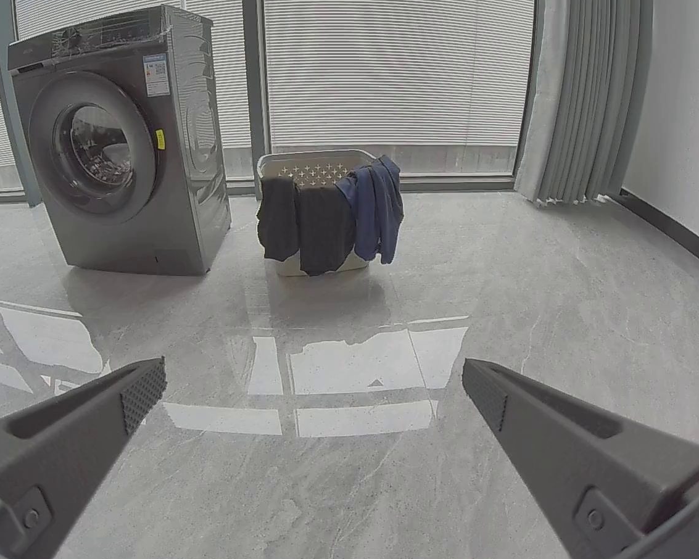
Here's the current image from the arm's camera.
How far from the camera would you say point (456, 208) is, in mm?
From the lens, point (456, 208) is about 1513 millimeters away.
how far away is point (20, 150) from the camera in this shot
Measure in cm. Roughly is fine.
The camera sees point (20, 150) at a depth of 115 centimeters.
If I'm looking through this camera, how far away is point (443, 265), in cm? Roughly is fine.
Point (443, 265) appears at a camera distance of 114 centimeters.
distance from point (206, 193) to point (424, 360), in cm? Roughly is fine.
A straight line from point (206, 193) to point (424, 360) would be 82 centimeters long.
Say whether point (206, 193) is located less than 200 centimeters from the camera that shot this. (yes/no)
Yes
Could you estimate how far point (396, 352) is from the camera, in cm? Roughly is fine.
The distance between the lens and point (396, 352) is 83 centimeters.
